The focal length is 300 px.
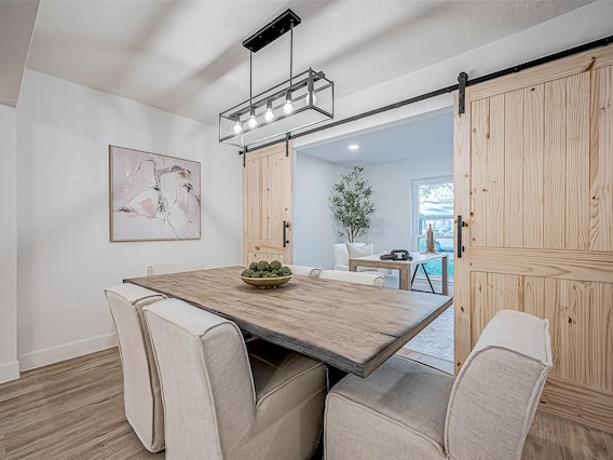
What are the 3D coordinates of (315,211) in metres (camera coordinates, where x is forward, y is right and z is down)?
(5.80, 0.17, -0.36)

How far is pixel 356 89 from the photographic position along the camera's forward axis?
2.95 m

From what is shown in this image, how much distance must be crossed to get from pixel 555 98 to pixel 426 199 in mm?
3990

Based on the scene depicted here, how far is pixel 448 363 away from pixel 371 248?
2776 millimetres

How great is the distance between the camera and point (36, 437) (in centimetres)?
167

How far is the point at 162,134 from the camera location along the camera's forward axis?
3361 mm

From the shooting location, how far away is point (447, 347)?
2977 mm

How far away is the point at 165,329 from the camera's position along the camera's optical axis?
1096 millimetres

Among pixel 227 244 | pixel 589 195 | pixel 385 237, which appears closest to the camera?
pixel 589 195

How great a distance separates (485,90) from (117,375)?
351 centimetres

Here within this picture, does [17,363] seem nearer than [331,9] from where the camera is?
No

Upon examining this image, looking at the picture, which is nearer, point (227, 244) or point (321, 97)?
point (321, 97)

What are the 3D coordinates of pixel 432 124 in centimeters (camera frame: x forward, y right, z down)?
(395, 162, -136)

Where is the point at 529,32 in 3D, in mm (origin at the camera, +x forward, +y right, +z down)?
(2056, 1495, -1322)

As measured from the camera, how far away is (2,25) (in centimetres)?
143

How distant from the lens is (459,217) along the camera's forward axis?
7.52 feet

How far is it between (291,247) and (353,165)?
3323 mm

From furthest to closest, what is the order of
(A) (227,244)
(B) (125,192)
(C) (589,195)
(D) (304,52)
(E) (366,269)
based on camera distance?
(E) (366,269) > (A) (227,244) > (B) (125,192) > (D) (304,52) > (C) (589,195)

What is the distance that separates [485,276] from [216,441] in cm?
199

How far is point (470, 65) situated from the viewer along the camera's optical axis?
231 cm

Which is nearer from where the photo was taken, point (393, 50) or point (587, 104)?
point (587, 104)

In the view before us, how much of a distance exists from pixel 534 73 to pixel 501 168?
2.03ft

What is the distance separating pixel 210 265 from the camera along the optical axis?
3.83 metres
